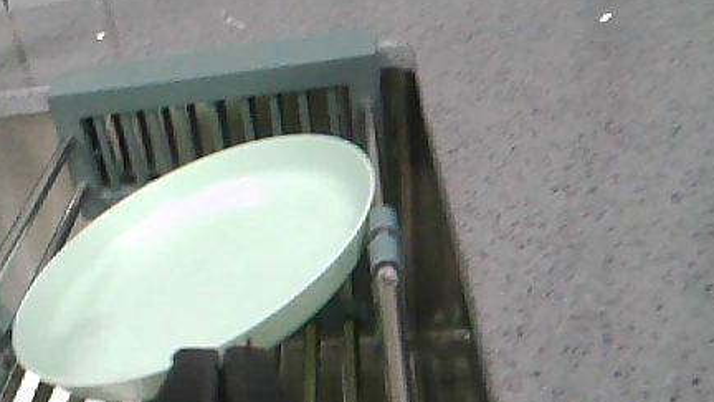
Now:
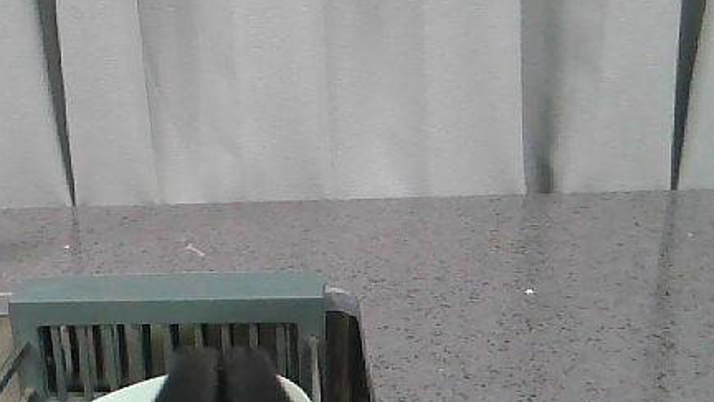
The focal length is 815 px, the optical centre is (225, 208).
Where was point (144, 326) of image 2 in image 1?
[189, 107]
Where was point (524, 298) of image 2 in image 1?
[599, 25]
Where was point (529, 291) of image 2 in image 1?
[605, 17]
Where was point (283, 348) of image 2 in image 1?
[335, 114]
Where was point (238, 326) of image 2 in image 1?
[287, 96]
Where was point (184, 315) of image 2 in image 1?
[229, 90]
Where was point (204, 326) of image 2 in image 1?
[251, 100]
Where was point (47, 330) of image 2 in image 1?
[90, 122]
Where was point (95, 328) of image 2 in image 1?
[139, 115]
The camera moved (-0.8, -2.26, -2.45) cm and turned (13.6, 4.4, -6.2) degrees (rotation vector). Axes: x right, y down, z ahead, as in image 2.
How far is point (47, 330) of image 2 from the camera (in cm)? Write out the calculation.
Same point in image 1: (90, 122)
Lens distortion: small
Without the rotation = (90, 122) rotated by (-13.6, -4.4, 6.2) degrees = (24, 298)
Shift in y = 298 - 330 = -32 px
Pixels from centre = 298 - 208 = 90 px
Depth = (focal length × move down - pixels from centre × move ahead) / shift = (815 × (-2.26) - 90 × (-2.45)) / (-32) = (-1841.9 - (-220.5)) / (-32) = -1621.4 / (-32) = 50.7 cm
